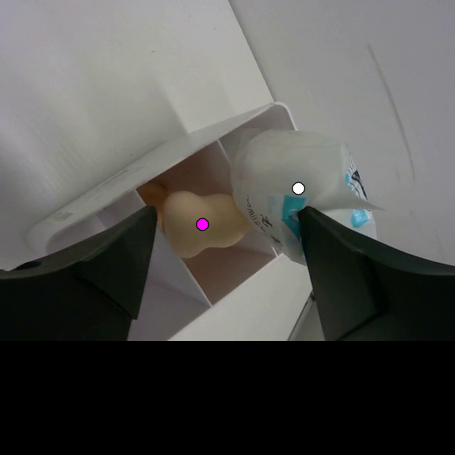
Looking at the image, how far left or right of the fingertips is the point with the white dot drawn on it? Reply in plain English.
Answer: Best guess: 34 mm to the right.
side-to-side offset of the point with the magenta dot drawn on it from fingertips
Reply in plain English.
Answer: Best guess: 14 mm to the left.
